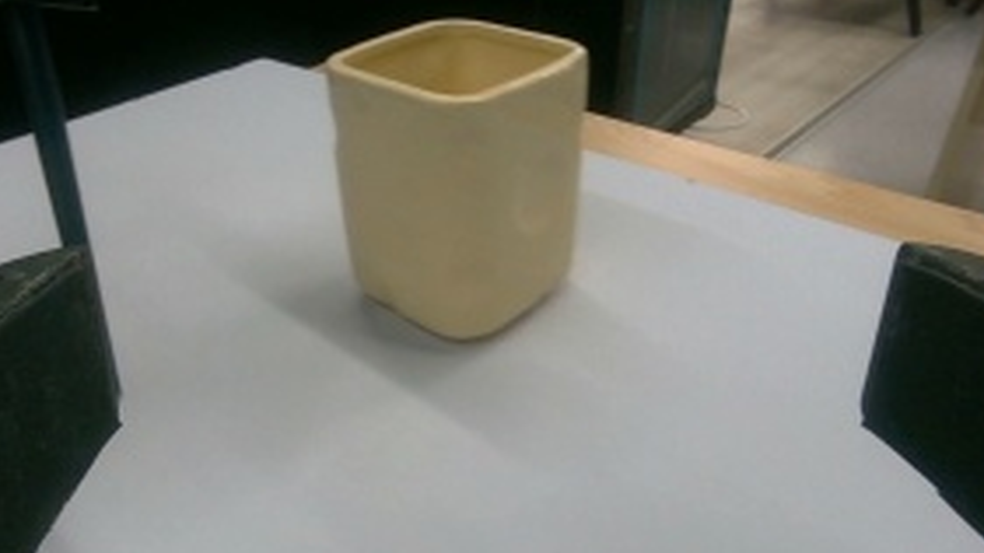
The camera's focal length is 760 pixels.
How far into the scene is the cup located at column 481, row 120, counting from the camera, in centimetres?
26.5 centimetres.
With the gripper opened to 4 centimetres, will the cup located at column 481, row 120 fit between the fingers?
No.
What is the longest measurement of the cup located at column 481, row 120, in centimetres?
14.1 centimetres.
